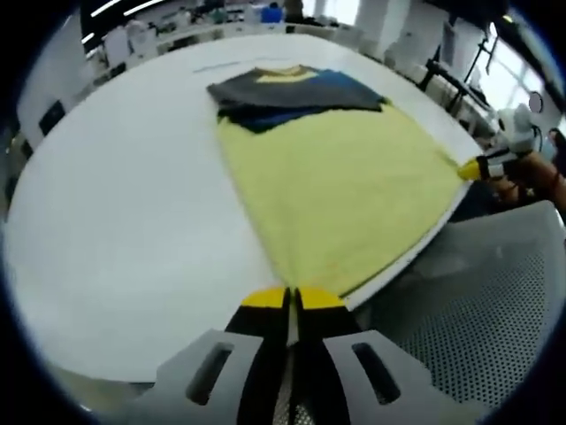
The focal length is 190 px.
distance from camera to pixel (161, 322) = 10.4 cm.
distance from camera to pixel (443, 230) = 17.5 cm.
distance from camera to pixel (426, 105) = 39.7 cm.
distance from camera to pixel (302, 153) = 20.5 cm.
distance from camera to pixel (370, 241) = 15.5 cm.
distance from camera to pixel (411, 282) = 14.2 cm.
